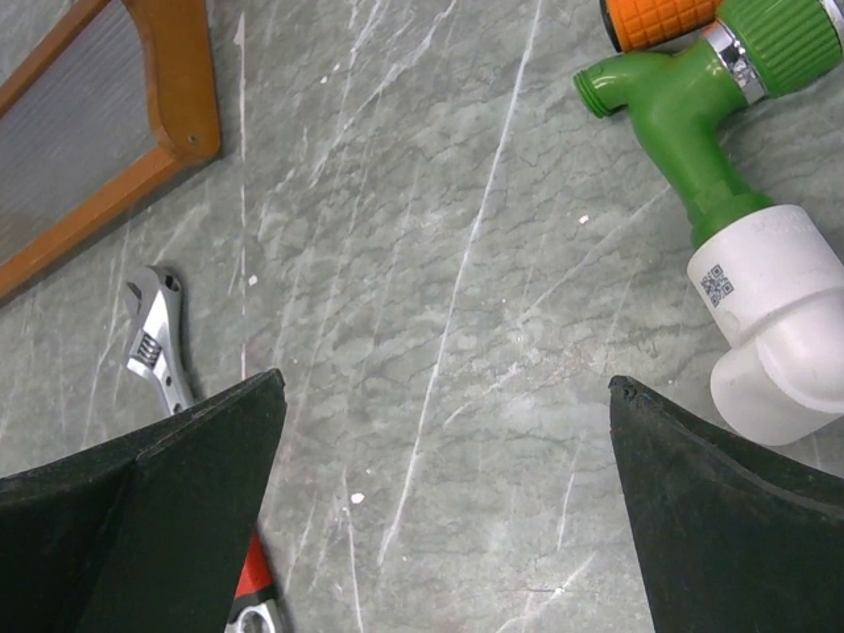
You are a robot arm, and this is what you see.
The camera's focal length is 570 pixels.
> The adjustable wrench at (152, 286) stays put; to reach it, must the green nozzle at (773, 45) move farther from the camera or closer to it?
farther
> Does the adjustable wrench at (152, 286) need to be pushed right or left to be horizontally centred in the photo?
right
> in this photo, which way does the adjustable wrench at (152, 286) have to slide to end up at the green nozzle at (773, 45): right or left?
right
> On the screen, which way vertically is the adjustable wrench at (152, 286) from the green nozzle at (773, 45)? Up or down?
down
